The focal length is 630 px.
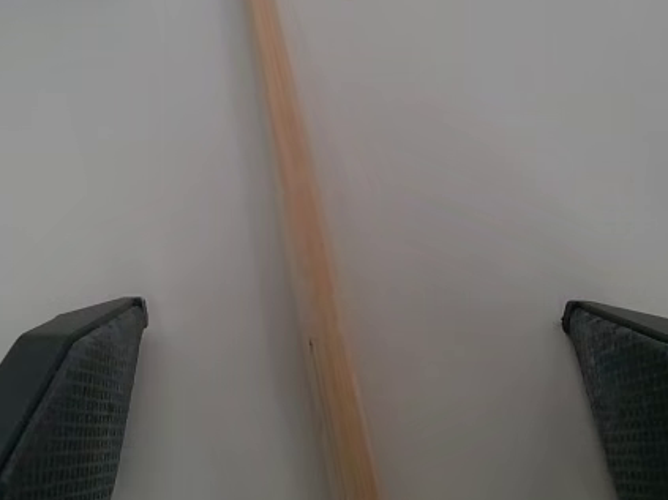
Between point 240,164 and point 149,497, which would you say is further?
point 240,164

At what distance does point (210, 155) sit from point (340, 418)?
0.058m

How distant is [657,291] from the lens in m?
0.108

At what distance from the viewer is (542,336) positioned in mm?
103

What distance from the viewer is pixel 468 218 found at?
4.50 inches

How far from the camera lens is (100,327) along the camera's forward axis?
0.081 m

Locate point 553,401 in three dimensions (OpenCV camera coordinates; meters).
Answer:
(0.034, 0.024, 0.097)

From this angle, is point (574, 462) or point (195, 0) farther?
point (195, 0)

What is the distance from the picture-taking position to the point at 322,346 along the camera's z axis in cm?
9.9

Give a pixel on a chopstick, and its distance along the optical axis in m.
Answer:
(308,302), 0.103 m

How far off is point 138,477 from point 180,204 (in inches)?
1.96

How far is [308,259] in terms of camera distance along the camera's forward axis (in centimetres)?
10.6

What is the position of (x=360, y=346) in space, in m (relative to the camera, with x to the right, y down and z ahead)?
(0.004, 0.015, 0.099)

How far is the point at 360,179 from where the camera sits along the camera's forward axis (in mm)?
118

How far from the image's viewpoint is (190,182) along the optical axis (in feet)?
0.387

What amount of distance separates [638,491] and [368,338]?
43 millimetres

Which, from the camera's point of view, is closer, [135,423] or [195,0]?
[135,423]
